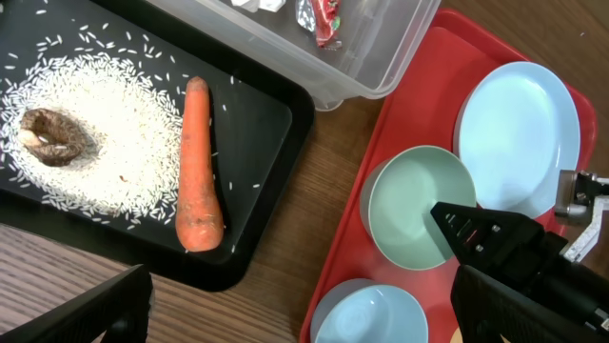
Which lies at a greater distance from the gripper's fingertips, the carrot or the pale green bowl at <420, 179>?
The pale green bowl

On the image's horizontal axis, does the light blue bowl at <368, 312> fall left or right of the carrot?
Right

Up or down in the image: which way must the pale green bowl at <420, 179> move to reach the light blue bowl at <368, 312>?
Down

